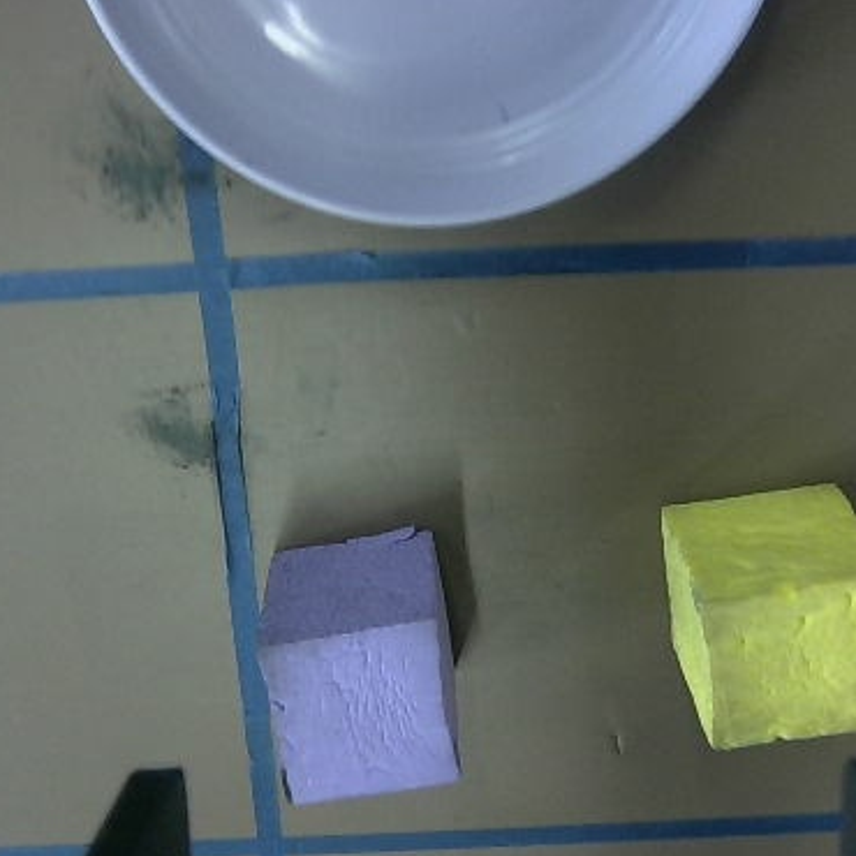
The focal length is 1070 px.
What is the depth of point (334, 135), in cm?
31.9
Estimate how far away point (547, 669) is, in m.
0.402
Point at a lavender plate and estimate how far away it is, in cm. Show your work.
Location: (422, 19)
Endpoints: (105, 37), (743, 37)
Apparent size = 743 - 105 = 638 px
Real size: about 17.5 cm
Depth = focal length * real size / apparent size = 1070 * 17.5 / 638 = 29.3 cm
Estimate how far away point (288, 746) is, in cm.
33.7
